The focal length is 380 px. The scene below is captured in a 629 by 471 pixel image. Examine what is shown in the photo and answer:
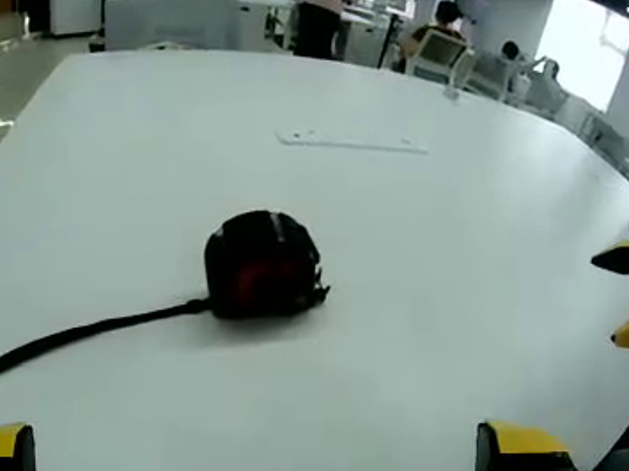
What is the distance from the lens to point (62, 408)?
0.19m

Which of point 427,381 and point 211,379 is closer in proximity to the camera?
point 211,379

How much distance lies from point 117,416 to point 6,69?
4140mm

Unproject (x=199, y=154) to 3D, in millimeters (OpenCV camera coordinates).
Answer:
(-152, -108, 475)

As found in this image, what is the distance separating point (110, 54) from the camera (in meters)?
0.78

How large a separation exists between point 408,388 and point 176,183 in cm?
33.0

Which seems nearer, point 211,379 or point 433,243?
point 211,379

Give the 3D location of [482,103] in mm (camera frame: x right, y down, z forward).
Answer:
(650, -499, 1267)

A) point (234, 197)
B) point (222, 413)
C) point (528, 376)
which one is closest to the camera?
point (222, 413)

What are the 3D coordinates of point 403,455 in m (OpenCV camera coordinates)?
(0.069, 0.159, 0.235)

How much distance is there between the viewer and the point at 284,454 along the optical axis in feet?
0.72

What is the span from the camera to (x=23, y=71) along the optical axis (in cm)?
254.9

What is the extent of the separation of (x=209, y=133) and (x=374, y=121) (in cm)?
35.4

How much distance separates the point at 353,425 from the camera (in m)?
0.25

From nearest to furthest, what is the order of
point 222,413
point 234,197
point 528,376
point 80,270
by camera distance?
point 222,413 → point 80,270 → point 528,376 → point 234,197

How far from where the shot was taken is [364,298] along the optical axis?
1.144ft

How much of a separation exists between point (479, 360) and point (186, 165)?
0.40 m

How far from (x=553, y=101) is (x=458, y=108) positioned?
4.02 m

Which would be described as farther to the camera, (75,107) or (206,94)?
(206,94)

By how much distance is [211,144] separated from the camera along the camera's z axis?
1.657ft

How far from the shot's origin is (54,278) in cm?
26.9

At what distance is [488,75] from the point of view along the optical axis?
3.75 meters

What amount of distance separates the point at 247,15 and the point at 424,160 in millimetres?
2865
